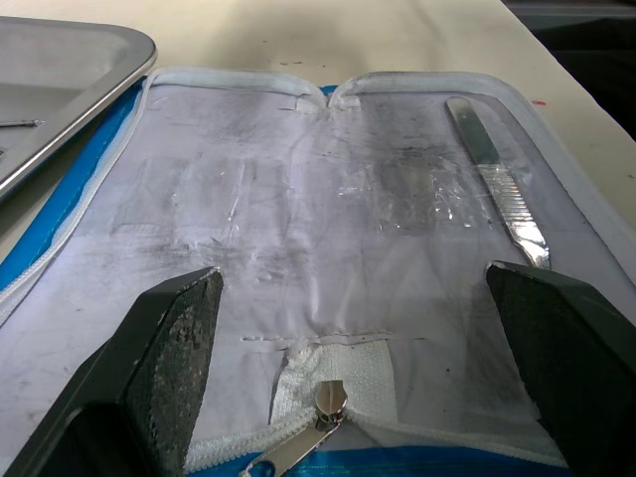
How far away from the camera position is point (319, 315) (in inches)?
3.96

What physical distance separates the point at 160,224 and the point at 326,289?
5.6 centimetres

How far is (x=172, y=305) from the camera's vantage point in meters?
0.070

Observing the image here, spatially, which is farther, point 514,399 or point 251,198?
point 251,198

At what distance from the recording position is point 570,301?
0.228 feet

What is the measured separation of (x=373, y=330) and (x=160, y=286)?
5.2 centimetres

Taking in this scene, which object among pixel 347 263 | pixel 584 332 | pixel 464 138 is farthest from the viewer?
pixel 464 138

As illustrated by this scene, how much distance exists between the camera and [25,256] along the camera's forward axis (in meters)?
0.105

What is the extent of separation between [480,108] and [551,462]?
13.7cm

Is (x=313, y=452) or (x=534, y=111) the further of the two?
(x=534, y=111)

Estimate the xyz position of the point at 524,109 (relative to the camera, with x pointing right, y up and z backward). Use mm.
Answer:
(87, 54, -163)

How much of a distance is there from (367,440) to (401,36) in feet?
0.839

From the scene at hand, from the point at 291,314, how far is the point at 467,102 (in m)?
0.128

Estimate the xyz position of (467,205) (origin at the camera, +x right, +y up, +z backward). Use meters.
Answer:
(0.048, 0.011, -0.127)

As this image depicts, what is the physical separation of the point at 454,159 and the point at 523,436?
0.095 m

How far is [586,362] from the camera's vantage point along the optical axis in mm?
64

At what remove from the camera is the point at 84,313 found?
0.318ft

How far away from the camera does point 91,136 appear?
15.0cm

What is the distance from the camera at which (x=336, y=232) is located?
0.394ft

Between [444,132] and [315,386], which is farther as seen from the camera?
[444,132]

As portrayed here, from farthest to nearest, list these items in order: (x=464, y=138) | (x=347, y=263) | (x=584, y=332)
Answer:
(x=464, y=138) → (x=347, y=263) → (x=584, y=332)

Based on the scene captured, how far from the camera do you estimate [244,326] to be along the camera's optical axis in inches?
3.91

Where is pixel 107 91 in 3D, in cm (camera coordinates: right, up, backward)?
(-7.8, 5.4, -14.2)
